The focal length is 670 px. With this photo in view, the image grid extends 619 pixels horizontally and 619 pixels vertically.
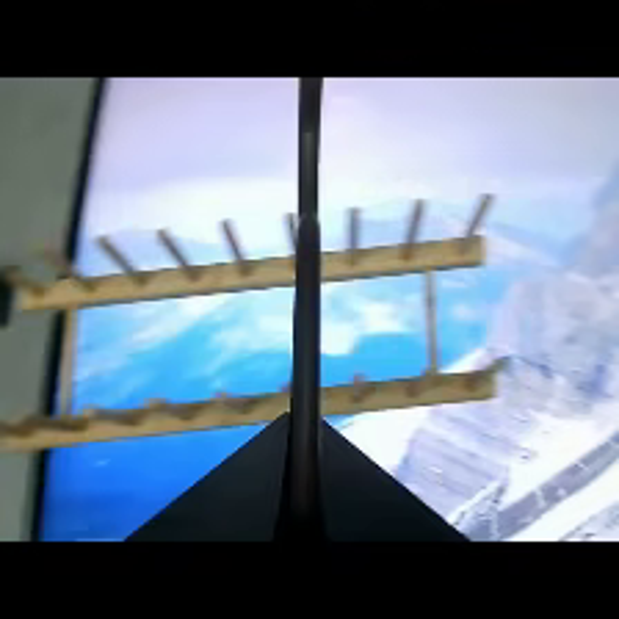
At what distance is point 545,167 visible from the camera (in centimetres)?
50.2

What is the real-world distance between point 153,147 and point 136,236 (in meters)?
0.078

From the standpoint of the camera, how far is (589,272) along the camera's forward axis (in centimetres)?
47.8

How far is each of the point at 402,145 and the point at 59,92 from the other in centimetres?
29.3

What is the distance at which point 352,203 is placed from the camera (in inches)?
20.21

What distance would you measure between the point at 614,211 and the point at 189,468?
1.189ft

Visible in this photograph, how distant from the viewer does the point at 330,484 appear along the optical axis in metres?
0.123

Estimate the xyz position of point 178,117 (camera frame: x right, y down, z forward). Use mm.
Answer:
(-92, -170, 552)

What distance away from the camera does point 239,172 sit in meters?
0.532

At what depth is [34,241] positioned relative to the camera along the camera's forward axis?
0.537 metres

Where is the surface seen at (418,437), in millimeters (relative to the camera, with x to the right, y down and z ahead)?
(91, 81, 463)

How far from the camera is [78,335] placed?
515 millimetres

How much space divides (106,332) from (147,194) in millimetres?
117

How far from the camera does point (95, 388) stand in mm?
503

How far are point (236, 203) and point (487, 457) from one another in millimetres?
268

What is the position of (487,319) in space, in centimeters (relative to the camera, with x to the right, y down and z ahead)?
(14.3, -0.2, 47.8)

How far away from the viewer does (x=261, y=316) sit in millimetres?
500

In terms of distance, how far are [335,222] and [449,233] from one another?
86mm
